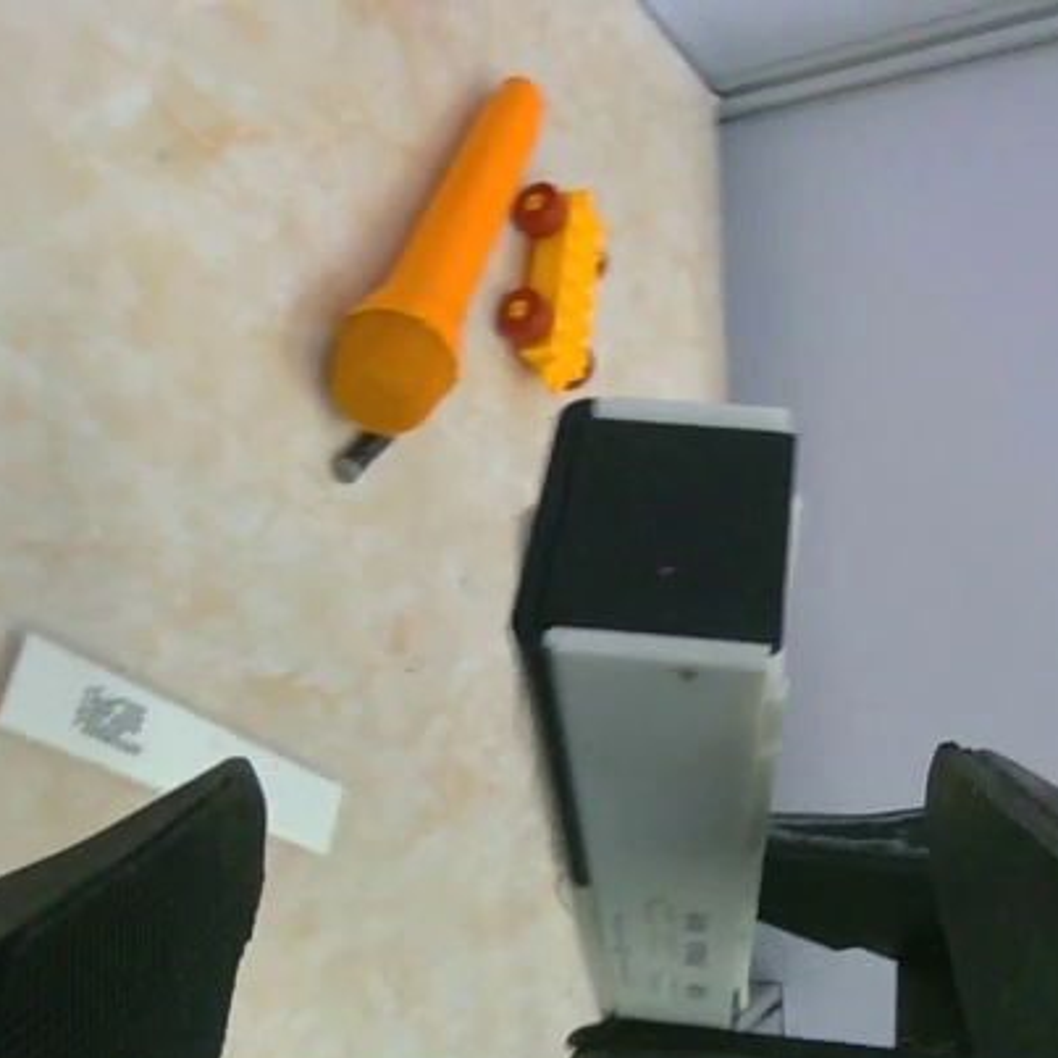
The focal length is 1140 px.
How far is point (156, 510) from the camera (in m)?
0.373
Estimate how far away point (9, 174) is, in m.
0.328
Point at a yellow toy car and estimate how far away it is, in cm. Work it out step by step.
Position in the image: (542, 321)
Edge pixels: (541, 380), (562, 192)
Apparent size = √((562 − 541)² + (380 − 192)²) = 189 px
Physical size ≈ 10.3 cm
Distance from the camera = focal length × physical size / apparent size = 1140 × 10.3 / 189 = 62.1 cm
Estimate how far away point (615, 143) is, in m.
0.711
